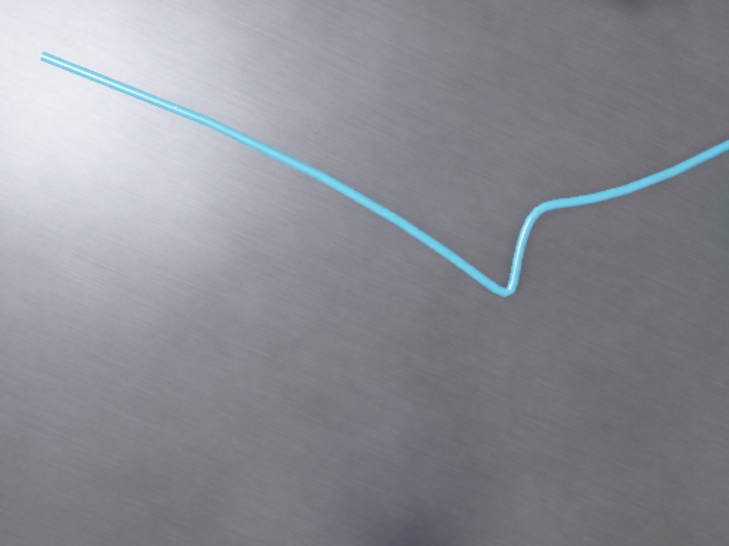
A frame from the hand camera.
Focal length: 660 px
Report the depth value at the point at (532, 316). -> The scene depth at the point at (532, 316) is 29.5 centimetres.
Work out how far the point at (68, 255) is from the camera's viewpoint. -> The point at (68, 255) appears at a camera distance of 30.1 centimetres.
depth from camera for the point at (392, 71) -> The camera is separated from the point at (392, 71) by 28.7 centimetres.
